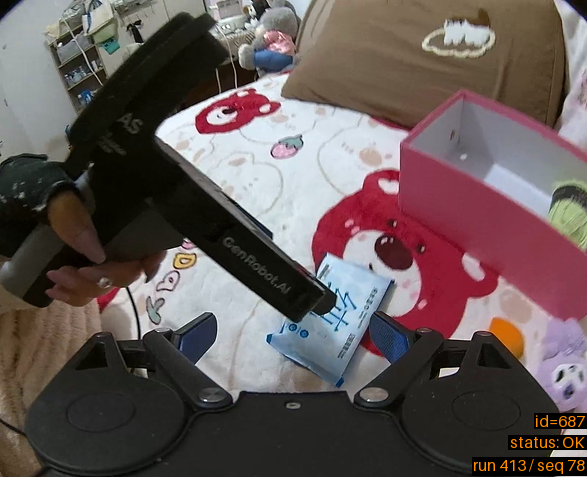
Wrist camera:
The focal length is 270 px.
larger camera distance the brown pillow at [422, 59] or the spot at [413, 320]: the brown pillow at [422, 59]
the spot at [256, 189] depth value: 17.0 inches
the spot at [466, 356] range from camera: 2.7 inches
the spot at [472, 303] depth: 9.7 inches
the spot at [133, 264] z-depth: 5.5 inches
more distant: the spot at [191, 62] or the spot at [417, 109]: the spot at [417, 109]
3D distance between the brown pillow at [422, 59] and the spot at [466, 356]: 20.3 inches
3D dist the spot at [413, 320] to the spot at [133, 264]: 9.9 inches
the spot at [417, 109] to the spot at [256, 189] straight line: 12.7 inches
